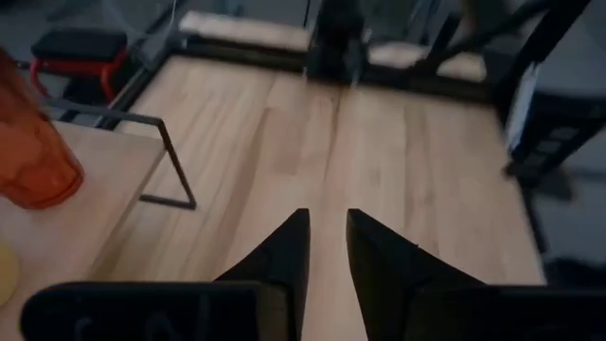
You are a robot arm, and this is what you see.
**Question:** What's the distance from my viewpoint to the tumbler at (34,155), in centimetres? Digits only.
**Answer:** 26.3

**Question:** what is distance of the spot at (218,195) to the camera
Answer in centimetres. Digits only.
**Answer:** 48.0

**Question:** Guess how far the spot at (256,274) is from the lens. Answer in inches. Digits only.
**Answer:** 2.4

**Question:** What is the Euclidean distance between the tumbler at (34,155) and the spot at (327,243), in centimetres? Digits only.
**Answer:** 34.2

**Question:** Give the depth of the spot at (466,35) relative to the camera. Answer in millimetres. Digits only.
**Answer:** 573

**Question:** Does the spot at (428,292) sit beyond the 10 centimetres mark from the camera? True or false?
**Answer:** false

